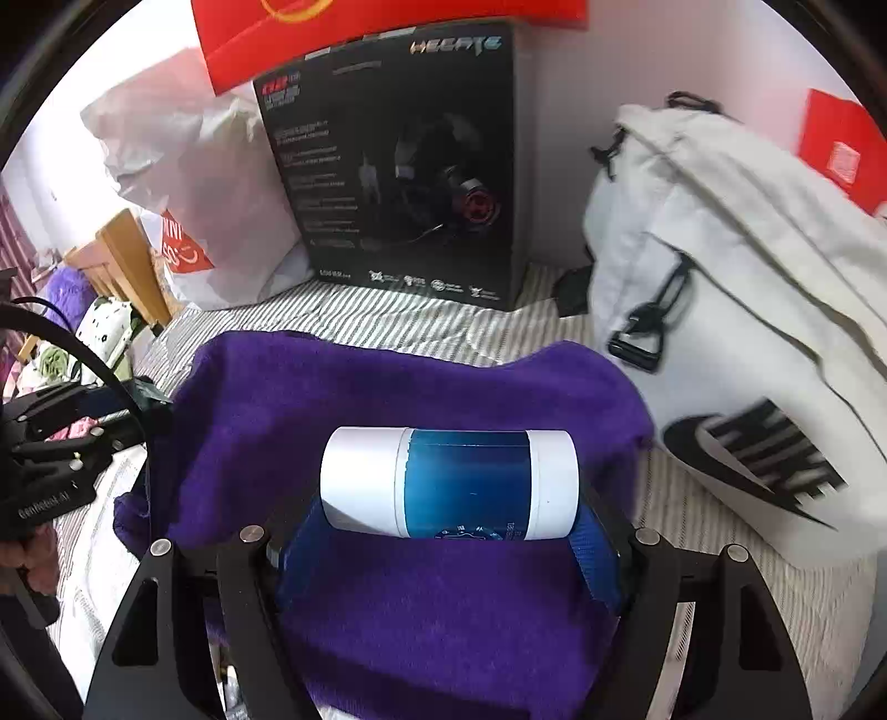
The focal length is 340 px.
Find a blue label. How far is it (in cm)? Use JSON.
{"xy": [466, 483], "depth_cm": 8.9}
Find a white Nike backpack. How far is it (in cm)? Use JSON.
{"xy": [737, 293], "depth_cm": 11.6}
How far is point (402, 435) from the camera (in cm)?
10.0
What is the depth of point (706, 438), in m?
0.15
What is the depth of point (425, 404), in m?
0.23
